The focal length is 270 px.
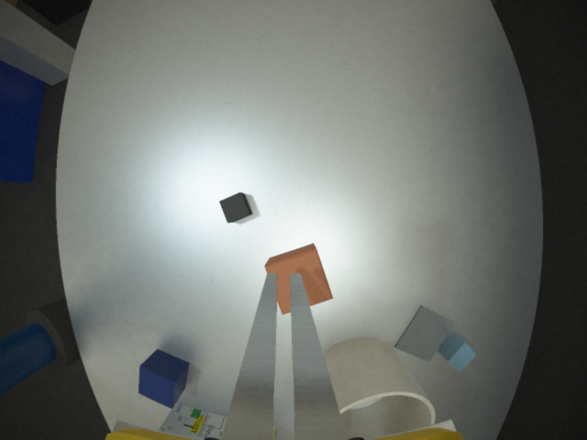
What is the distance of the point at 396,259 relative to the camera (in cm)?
22.3

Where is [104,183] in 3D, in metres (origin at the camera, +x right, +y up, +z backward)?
(-0.192, 0.037, -0.226)

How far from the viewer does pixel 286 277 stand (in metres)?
0.186

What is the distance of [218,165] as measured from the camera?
22.4 centimetres

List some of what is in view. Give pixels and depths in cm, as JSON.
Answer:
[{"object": "tile", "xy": [425, 334], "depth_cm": 22.1}, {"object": "mug", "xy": [374, 378], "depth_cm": 15.8}, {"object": "block", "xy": [308, 271], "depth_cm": 18.5}, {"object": "cube", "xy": [236, 207], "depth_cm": 20.5}]

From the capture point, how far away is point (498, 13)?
39.7 centimetres

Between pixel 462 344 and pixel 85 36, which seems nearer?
pixel 462 344

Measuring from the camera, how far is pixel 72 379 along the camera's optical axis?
957 mm

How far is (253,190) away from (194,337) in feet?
0.491

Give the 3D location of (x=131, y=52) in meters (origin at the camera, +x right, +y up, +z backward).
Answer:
(-0.180, 0.187, -0.222)

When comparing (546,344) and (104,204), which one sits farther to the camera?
(546,344)

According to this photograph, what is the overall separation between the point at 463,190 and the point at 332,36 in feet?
0.639

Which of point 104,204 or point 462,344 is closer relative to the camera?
point 462,344

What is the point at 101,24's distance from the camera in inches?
8.71

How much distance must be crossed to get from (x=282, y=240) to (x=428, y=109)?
0.184 metres

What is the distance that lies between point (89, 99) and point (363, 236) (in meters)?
0.329

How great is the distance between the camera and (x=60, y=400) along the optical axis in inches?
38.06

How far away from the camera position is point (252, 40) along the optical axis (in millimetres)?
220
